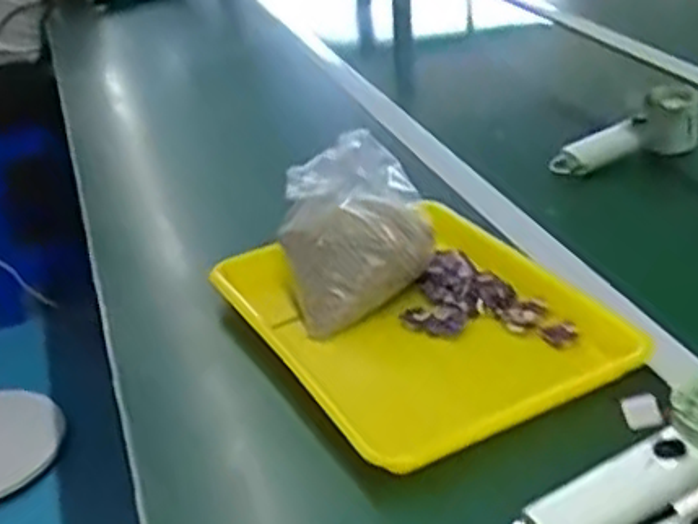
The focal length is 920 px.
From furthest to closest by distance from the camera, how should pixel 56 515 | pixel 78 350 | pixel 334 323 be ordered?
pixel 78 350
pixel 56 515
pixel 334 323

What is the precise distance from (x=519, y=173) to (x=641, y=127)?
26.42 inches

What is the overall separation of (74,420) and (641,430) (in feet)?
4.763

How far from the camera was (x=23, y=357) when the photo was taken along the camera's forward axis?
6.445 ft

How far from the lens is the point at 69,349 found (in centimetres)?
194.1

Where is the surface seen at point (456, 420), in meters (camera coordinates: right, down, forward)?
(0.075, 0.110, 0.638)

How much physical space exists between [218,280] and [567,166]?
0.422m

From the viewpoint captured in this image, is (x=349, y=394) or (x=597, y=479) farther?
(x=349, y=394)

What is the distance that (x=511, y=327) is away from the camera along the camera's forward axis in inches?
29.69

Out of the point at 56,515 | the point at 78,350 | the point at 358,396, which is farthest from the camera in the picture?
the point at 78,350

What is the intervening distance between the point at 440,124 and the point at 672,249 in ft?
3.299

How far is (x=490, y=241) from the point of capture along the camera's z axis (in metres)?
0.866

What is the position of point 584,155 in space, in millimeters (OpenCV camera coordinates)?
(263, -119, 1019)

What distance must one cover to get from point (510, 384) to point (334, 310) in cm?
18.0

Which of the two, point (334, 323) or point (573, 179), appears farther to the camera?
point (573, 179)

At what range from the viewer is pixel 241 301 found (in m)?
0.837

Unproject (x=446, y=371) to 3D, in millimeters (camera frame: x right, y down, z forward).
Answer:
(75, 84, 700)

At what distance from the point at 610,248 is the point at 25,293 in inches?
54.11

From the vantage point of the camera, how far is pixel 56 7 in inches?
76.26

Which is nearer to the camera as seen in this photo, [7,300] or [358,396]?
[358,396]

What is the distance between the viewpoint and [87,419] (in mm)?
1797

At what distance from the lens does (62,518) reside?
1610 millimetres

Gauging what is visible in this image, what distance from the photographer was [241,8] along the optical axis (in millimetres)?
2536
